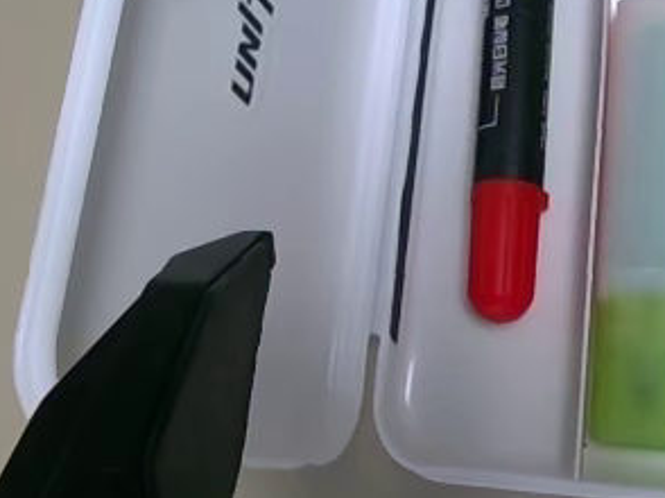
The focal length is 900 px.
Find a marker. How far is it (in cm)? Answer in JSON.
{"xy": [512, 198], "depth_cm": 21.5}
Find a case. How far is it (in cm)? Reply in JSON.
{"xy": [274, 78], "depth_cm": 19.7}
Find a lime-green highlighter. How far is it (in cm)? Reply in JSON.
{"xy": [652, 250], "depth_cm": 21.4}
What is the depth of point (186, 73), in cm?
17.5
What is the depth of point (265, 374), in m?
0.19
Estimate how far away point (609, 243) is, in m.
0.22
